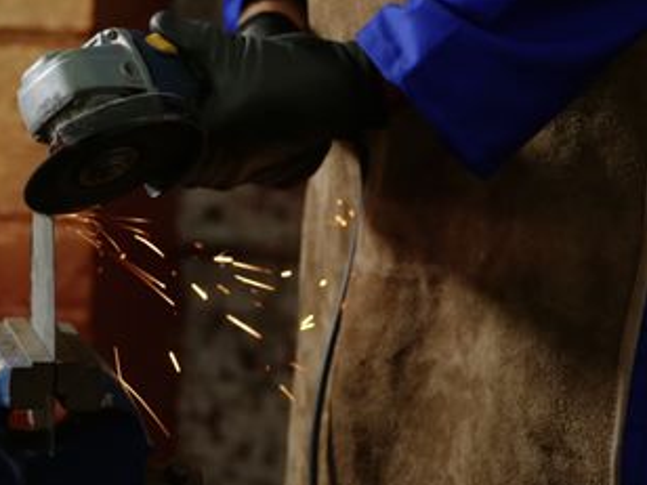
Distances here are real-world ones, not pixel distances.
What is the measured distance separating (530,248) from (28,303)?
0.68m

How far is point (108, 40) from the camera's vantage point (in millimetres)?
1068

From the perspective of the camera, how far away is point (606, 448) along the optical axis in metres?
1.26

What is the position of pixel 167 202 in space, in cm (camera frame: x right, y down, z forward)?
(-18, -5, 204)

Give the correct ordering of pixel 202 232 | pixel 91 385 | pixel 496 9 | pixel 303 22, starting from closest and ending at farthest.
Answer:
pixel 91 385, pixel 496 9, pixel 303 22, pixel 202 232

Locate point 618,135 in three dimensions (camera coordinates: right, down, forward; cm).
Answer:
(21, -8, 124)

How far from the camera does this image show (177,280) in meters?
2.09

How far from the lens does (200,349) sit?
2102 mm

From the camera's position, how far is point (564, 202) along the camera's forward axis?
1.26 metres

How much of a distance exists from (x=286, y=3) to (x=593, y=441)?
446 millimetres

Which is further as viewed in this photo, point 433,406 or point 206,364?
point 206,364

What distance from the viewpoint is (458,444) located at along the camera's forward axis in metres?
1.32

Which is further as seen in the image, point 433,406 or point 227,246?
point 227,246

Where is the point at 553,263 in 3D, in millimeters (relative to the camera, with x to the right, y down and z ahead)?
(165, 15, 1262)

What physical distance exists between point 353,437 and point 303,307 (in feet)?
0.60

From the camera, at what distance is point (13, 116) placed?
1770 mm

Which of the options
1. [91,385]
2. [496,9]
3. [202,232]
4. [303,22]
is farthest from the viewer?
[202,232]

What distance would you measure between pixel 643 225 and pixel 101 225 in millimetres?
793

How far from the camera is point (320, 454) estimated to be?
1.38 meters

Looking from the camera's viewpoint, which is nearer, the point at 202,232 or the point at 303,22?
the point at 303,22

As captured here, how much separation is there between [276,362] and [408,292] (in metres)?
0.78

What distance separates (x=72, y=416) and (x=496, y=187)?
1.42 feet

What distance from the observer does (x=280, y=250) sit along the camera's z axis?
6.74 feet
